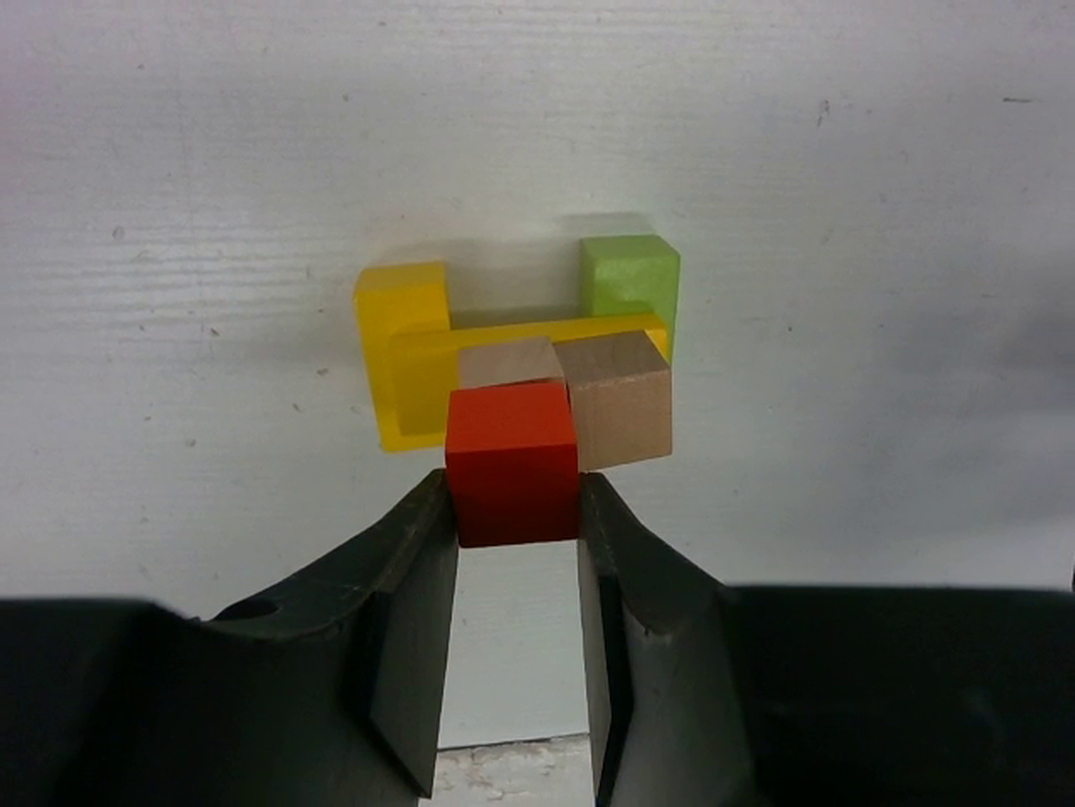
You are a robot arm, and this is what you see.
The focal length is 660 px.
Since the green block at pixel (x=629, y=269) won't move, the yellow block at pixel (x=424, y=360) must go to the right in the image to meet it.
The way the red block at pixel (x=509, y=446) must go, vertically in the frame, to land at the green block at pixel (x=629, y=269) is up.
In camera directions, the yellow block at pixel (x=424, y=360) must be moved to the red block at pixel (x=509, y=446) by 25 mm to the right, 20 mm down and 45 mm back.
